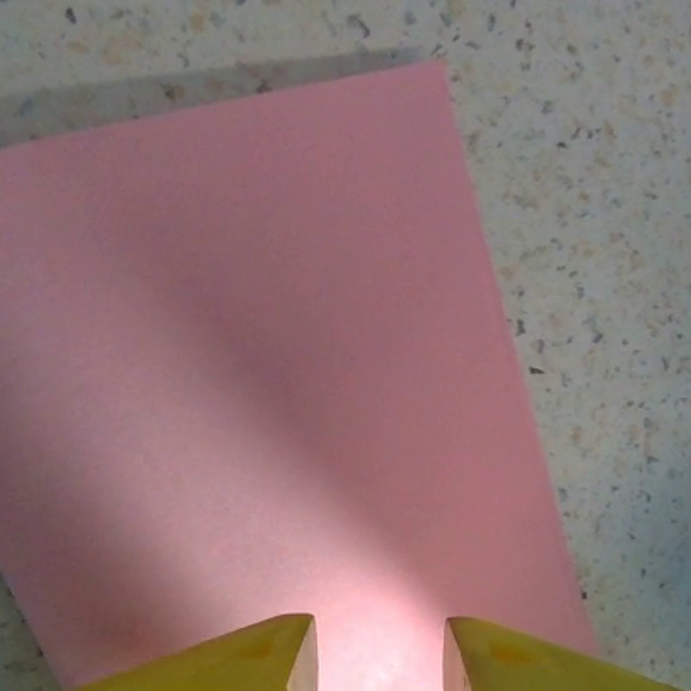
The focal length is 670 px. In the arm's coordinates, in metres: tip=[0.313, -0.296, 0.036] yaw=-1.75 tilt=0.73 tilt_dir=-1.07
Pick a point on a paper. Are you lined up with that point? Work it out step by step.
Paper: pixel (197, 348)
Going straight down, the gripper lands at: (298, 604)
Offset right in the picture ≈ -0.018 m
Offset up in the picture ≈ 0.042 m
Picture right, in the arm's axes = (cos(yaw), sin(yaw)) = (cos(-1.75), sin(-1.75)) = (-0.178, -0.984)
Picture up, in the arm's axes = (-sin(yaw), cos(yaw)) = (0.984, -0.178)
Move = offset right × picture right + offset up × picture up = -0.018 × (-0.178, -0.984) + 0.042 × (0.984, -0.178) = (0.045, 0.010) m
Target = tip + move = (0.313, -0.296) + (0.045, 0.010) = (0.358, -0.286) m
Length of the move = √(0.045² + 0.010²) = 0.046 m
Lined up (within 0.02 m)? 0.046 ≥ 0.02, so no
